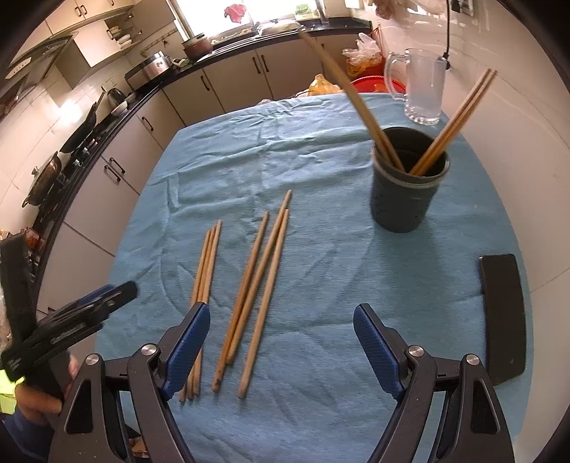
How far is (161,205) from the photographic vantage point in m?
0.373

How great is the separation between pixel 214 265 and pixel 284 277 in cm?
9.8

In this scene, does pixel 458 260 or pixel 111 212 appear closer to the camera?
pixel 458 260

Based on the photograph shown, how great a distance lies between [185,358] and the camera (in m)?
0.079

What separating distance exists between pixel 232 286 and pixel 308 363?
126mm

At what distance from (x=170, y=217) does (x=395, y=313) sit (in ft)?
1.211

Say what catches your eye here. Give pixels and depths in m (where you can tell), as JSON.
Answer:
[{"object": "dark cup", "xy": [406, 182], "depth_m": 0.164}, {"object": "glass mug", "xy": [420, 86]}, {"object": "red bowl", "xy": [374, 84], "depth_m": 0.630}]

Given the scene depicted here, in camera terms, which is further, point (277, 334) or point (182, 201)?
point (182, 201)

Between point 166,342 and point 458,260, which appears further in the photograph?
point 458,260

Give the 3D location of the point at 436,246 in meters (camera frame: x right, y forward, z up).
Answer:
(0.188, 0.215, 0.000)

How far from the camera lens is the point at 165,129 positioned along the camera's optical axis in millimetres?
1191

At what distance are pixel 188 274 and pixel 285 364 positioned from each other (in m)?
0.176

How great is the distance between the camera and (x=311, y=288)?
9.22 inches

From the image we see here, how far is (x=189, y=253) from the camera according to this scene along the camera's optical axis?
300mm

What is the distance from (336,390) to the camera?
176 millimetres

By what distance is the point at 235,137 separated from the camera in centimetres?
41.6

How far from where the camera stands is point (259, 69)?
101.6 centimetres

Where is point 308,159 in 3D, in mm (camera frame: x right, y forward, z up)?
(44, 327, 140)
